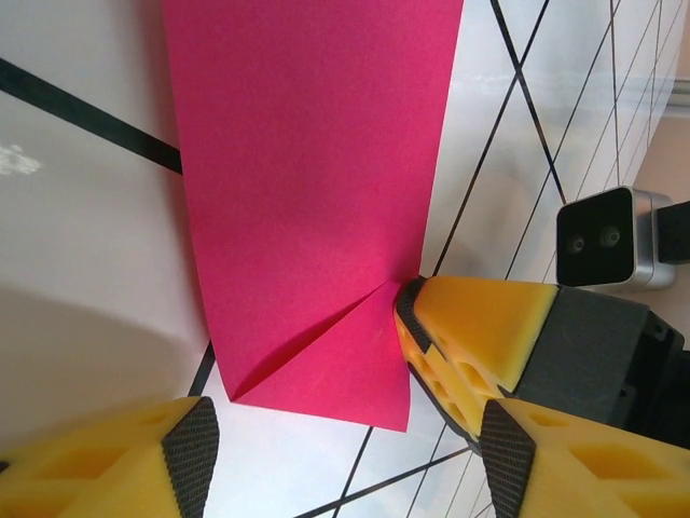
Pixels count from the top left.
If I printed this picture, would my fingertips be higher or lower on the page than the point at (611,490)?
higher
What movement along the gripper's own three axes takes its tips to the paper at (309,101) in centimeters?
left by 0.9 cm, up by 6.2 cm and forward by 3.5 cm
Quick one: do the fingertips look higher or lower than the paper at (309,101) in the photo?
lower
